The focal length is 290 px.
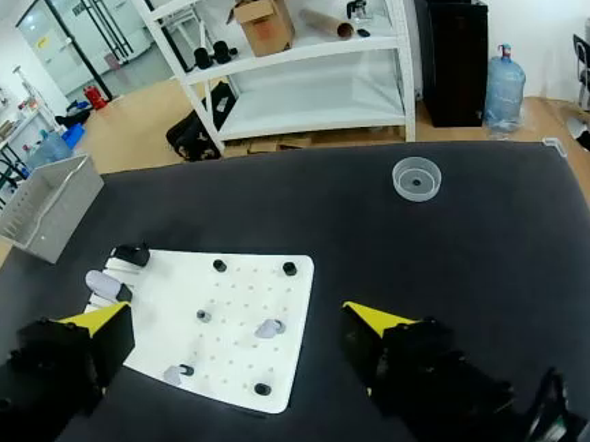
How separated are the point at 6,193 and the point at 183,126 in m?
2.425

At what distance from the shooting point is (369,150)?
0.381m

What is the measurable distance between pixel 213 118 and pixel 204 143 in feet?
0.586

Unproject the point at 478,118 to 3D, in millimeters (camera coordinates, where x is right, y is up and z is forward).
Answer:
(1054, 543, 1302)

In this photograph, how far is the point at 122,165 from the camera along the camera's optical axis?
6.677 ft

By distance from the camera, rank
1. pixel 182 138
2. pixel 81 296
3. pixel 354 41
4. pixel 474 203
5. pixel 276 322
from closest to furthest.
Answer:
pixel 276 322 < pixel 474 203 < pixel 81 296 < pixel 354 41 < pixel 182 138

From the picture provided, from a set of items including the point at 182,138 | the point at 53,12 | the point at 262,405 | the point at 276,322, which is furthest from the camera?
the point at 53,12

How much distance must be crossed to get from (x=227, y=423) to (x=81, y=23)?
14.246 feet

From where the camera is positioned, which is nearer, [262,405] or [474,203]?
[262,405]

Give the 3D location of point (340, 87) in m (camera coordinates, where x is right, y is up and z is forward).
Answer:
(0.304, 0.804, 1.627)

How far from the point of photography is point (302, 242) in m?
0.318

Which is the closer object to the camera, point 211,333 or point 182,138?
point 211,333

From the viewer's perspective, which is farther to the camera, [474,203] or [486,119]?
[486,119]

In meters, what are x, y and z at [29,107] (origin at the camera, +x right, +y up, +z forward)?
(-3.362, 1.481, 2.315)

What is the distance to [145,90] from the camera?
10.376 ft

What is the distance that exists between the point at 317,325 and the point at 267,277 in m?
0.074

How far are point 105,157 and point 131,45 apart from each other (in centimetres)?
176.7

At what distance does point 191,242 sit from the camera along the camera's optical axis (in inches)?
14.04

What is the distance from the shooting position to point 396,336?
0.255ft

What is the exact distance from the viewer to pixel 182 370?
22.7 cm

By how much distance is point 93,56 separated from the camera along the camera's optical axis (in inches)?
107.84

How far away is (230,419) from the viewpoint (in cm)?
21.2

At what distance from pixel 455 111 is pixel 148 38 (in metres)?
3.435
